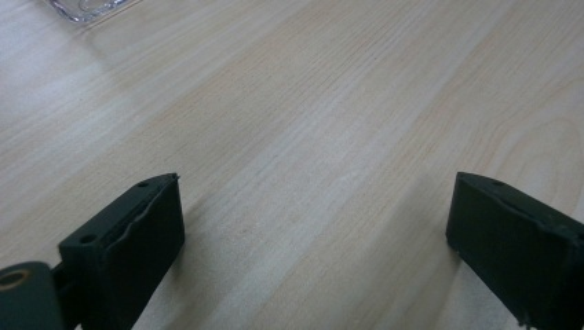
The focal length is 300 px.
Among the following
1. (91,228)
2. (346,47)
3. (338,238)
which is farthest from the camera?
(346,47)

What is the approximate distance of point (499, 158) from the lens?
11.7 centimetres

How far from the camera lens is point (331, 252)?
0.100m

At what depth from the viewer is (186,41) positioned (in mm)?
148

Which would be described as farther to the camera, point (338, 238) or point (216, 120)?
point (216, 120)

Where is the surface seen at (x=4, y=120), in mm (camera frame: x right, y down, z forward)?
(-120, -19, 124)

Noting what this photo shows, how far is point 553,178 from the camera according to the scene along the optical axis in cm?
11.3

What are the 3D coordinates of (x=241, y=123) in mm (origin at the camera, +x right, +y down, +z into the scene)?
(-21, -18, 125)

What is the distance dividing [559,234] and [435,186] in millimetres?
56

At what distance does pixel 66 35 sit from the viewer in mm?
150

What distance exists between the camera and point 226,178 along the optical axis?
0.113 m

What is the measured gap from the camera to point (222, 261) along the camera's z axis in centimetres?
9.8

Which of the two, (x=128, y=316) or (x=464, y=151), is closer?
(x=128, y=316)

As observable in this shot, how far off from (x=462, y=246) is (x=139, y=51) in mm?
157

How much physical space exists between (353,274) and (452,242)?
35 mm

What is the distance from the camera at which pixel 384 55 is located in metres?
0.144

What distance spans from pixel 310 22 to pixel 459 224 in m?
0.122
